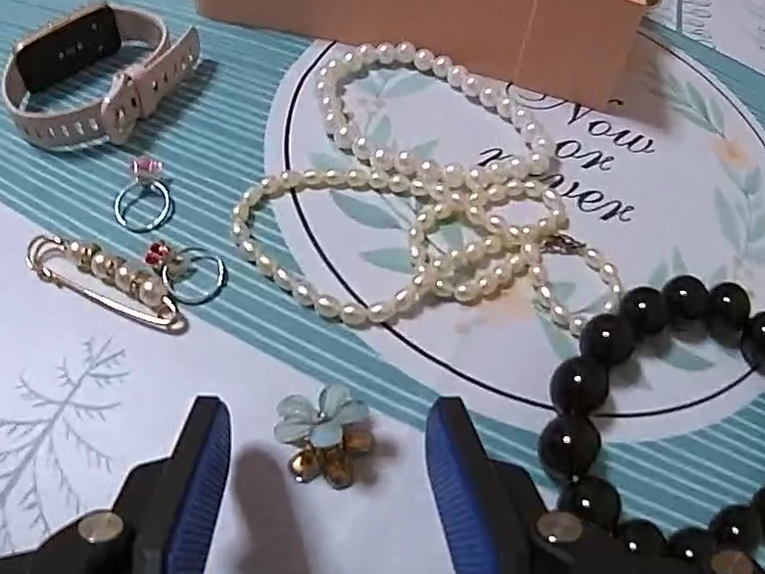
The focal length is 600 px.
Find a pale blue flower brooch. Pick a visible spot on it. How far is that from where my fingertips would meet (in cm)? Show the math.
Where the fingertips would meet: at (332, 422), depth ≈ 12.9 cm
Pale blue flower brooch: at (327, 428), depth ≈ 12.8 cm
Forward = object depth − fingertip depth = 12.8 − 12.9 = -0.1 cm
Right of the fingertips ≈ -0.1 cm
Down from the fingertips ≈ 0.1 cm
Straight-line distance = √(forward² + right² + down²) = √((-0.1)² + (-0.1)² + 0.1²) = 0.2 cm
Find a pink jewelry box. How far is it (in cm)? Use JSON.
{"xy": [550, 34], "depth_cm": 18.5}
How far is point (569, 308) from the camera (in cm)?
15.4
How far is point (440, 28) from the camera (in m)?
0.200
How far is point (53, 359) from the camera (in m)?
0.146
